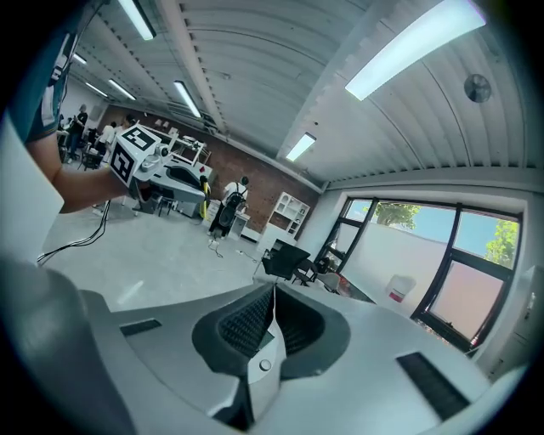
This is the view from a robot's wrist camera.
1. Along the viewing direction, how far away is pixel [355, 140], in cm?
The depth is 245.8 centimetres.
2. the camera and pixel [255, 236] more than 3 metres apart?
Yep
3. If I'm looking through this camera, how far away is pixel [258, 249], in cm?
The depth is 561.1 centimetres.
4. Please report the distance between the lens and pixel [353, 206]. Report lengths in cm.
462.1 centimetres from the camera.
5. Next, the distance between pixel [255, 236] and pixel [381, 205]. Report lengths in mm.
Close to 5346 millimetres.
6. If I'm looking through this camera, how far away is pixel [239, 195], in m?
The camera is 4.428 metres from pixel [239, 195].
